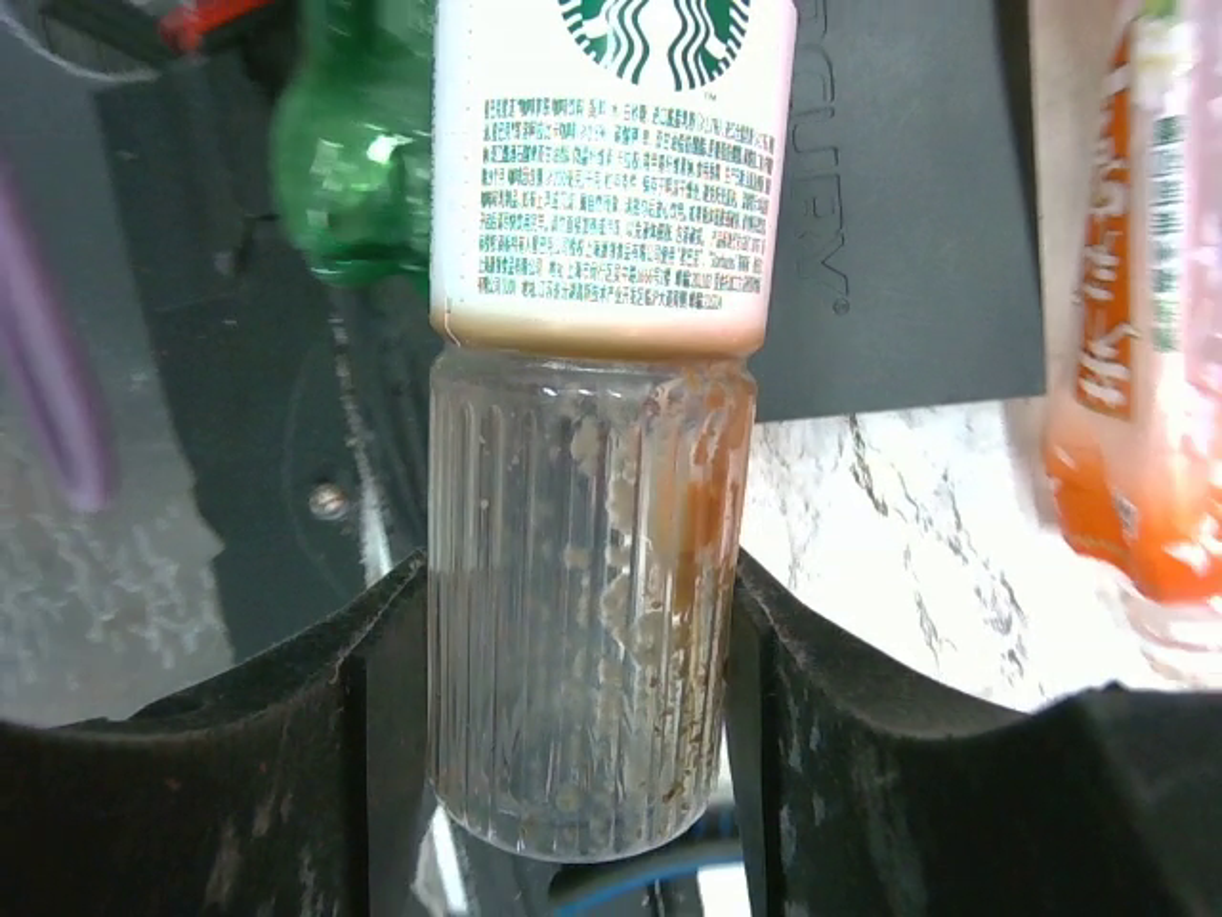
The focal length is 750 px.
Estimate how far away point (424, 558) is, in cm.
13.5
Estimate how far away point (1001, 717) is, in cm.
7.1
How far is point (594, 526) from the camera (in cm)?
10.4
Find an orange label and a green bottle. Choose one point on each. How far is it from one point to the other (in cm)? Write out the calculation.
Orange label: at (1104, 362), depth ≈ 15.5 cm
Green bottle: at (354, 113), depth ≈ 14.6 cm
Difference across the image ≈ 16.1 cm
Depth difference = 15.5 - 14.6 = 0.9 cm
Total distance = √(difference across the image² + depth difference²) = √(16.1² + 0.9²) = 16.1 cm
